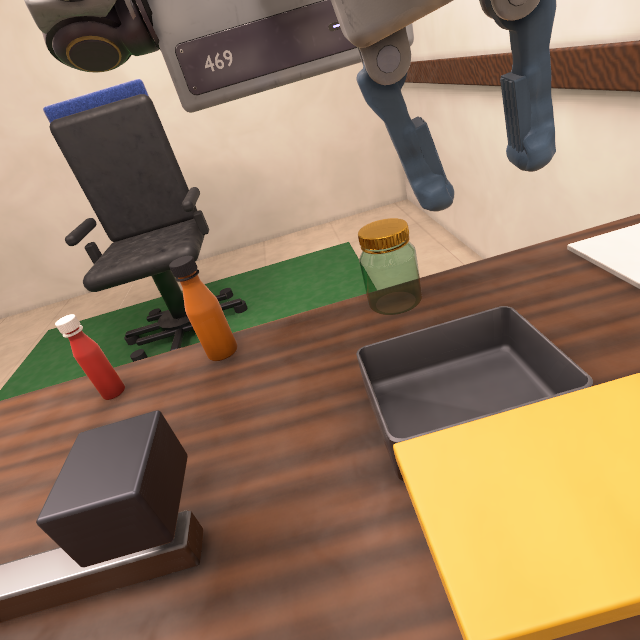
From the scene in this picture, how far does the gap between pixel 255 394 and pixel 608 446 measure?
325mm

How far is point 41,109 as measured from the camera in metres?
2.51

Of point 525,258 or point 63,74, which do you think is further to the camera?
point 63,74

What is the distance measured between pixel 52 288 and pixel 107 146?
1595 millimetres

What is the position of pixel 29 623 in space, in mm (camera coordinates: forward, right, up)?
(300, -208, -217)

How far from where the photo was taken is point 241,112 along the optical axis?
8.752ft

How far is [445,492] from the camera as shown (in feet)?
0.67

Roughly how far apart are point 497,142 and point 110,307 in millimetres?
2440

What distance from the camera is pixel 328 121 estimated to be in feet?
9.07

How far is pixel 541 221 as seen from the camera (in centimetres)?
149.9

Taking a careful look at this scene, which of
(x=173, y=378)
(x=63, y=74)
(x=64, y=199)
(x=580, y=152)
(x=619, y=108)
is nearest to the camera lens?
(x=173, y=378)

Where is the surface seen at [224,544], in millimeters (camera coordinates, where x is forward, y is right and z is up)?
(314, -71, -168)

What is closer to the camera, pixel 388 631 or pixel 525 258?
pixel 388 631

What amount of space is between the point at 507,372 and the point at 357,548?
0.21 m

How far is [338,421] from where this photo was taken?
0.39m

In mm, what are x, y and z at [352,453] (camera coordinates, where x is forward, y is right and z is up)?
(355, 27, -113)

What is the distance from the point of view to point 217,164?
9.188 feet

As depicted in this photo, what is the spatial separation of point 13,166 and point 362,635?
3.30 meters

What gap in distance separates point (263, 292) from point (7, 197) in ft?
6.11

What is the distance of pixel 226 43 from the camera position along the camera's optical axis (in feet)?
1.59

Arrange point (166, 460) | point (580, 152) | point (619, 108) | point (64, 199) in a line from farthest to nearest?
1. point (64, 199)
2. point (580, 152)
3. point (619, 108)
4. point (166, 460)

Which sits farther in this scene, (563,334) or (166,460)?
(563,334)

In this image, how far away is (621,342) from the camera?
384 millimetres
